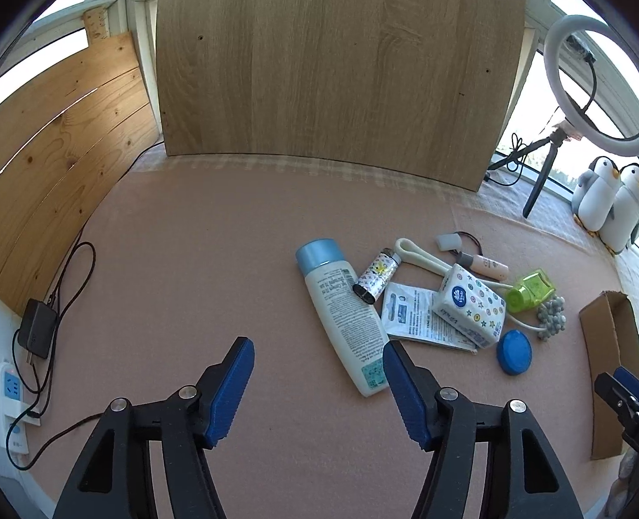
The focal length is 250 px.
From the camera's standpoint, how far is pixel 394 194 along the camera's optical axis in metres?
0.33

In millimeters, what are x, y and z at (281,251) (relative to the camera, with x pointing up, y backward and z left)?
(9, -263, 40)

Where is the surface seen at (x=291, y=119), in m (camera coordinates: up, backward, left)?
(0.204, -0.330, 0.040)

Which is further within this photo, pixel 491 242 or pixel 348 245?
pixel 491 242

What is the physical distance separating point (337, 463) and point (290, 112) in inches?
16.21

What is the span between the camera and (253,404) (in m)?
0.17

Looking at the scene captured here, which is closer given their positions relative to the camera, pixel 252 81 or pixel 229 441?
pixel 229 441

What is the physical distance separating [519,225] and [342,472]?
431 millimetres

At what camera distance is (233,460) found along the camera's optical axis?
0.472ft

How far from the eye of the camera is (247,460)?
0.478 ft

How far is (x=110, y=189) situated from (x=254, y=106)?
285 mm

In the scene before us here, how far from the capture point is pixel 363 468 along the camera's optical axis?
148mm

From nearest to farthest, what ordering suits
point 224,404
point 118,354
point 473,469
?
1. point 224,404
2. point 473,469
3. point 118,354

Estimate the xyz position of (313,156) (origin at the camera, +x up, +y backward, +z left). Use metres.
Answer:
(0.159, -0.368, 0.008)

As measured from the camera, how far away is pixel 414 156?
34.6cm

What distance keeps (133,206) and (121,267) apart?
0.11m

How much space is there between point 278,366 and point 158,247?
0.646 feet

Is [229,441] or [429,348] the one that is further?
[429,348]

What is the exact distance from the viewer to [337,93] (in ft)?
0.97

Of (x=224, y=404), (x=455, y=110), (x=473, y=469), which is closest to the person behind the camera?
(x=224, y=404)

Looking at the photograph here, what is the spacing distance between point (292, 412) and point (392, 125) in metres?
0.37

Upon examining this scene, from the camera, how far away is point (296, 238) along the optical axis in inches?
10.81

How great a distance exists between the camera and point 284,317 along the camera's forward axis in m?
0.22
